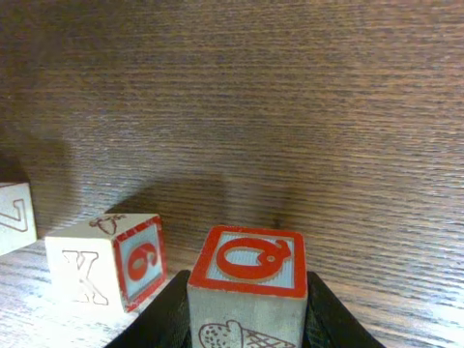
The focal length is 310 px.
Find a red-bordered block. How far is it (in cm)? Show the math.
Location: (250, 262)
Edges: (200, 255), (305, 266)
Size in the image = √((305 - 200)² + (266 - 255)²) = 106 px
Real size ≈ 2.8 cm
Depth = focal length · real size / size in the image = 310 · 2.8 / 106 = 8.2 cm
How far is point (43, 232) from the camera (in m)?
0.155
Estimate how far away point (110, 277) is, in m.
0.105
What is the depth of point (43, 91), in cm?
14.2
